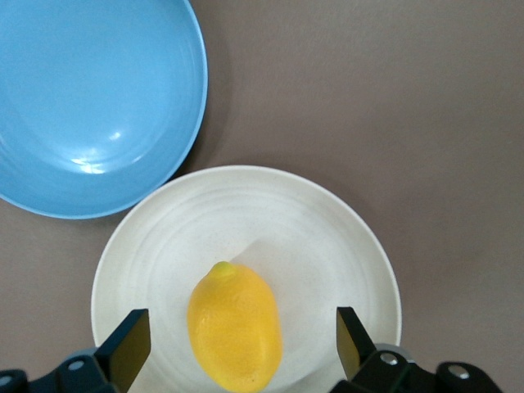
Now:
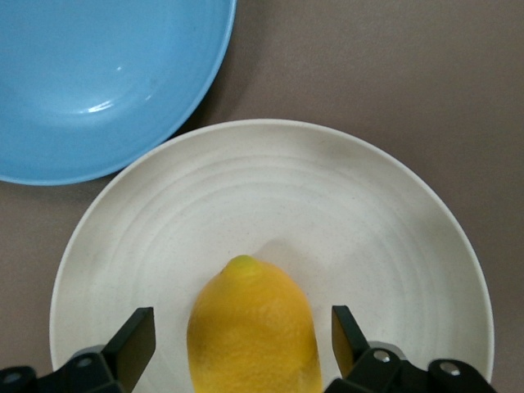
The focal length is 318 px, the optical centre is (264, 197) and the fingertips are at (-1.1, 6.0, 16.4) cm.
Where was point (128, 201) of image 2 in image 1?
[140, 225]
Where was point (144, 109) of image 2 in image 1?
[146, 157]
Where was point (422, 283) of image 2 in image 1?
[355, 274]
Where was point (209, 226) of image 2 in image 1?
[200, 239]
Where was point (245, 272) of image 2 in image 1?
[223, 273]
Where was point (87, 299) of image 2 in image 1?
[115, 296]
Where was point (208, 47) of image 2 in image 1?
[190, 111]
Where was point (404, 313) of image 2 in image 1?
[345, 295]
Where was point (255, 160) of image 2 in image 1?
[230, 191]
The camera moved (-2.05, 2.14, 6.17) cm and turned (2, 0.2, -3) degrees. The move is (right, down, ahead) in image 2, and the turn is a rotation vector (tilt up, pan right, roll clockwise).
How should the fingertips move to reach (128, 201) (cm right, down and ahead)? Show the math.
In image 1: (140, 225)
Lens distortion: small
With the camera's turn undone = (140, 225) rotated by (-2, -0.2, 3) degrees = (137, 230)
Parallax in y = 230 − 201 = 29 px
Pixels from centre = 230 − 197 = 33 px
Depth = (focal length × move down − pixels from centre × move ahead) ÷ parallax = (318 × 2.14 − 33 × 6.17) ÷ 29 = (680.52 − 203.61) ÷ 29 = 476.91 ÷ 29 = 16.4 cm
Right of the camera = (x − centre x) × depth ÷ focal length = (128 − 264) × 16.4 ÷ 318 = -7.0 cm
Down from the camera = (y − centre y) × depth ÷ focal length = (201 − 197) × 16.4 ÷ 318 = 0.2 cm
From the fingertips = (right, down, depth) − fingertips = (-7.0, 0.2, 16.4) − (-1.1, 6.0, 16.4) = (-5.9, -5.8, 0.0) cm
If I closed now, would that point be between the fingertips? no
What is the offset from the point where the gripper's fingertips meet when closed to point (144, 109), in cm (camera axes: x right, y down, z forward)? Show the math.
In image 1: (146, 157)
Lens distortion: small
With the camera's turn undone = (146, 157) rotated by (-2, -0.2, 3) degrees = (147, 162)
Parallax in y = 162 − 109 = 53 px
Pixels from centre = 162 − 197 = -35 px
Depth = (focal length × move down − pixels from centre × move ahead) ÷ parallax = (318 × 2.14 − (-35) × 6.17) ÷ 53 = (680.52 − (-215.95)) ÷ 53 = 896.47 ÷ 53 = 16.9 cm
Right of the camera = (x − centre x) × depth ÷ focal length = (144 − 264) × 16.9 ÷ 318 = -6.4 cm
Down from the camera = (y − centre y) × depth ÷ focal length = (109 − 197) × 16.9 ÷ 318 = -4.7 cm
From the fingertips = (right, down, depth) − fingertips = (-6.4, -4.7, 16.9) − (-1.1, 6.0, 16.4) = (-5.3, -10.7, 0.5) cm
If I closed now, would that point be between the fingertips? no
